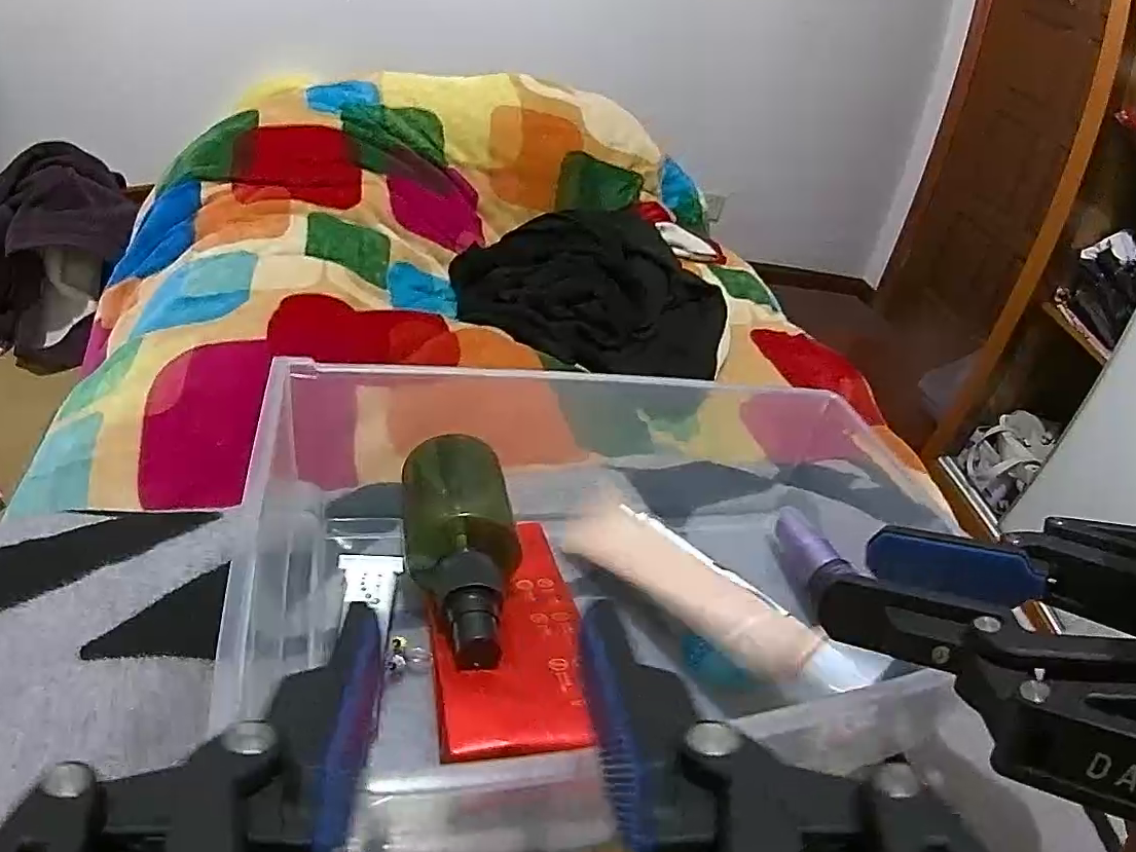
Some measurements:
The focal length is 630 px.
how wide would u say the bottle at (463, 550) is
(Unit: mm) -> 38 millimeters
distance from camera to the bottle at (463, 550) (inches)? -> 7.8 inches
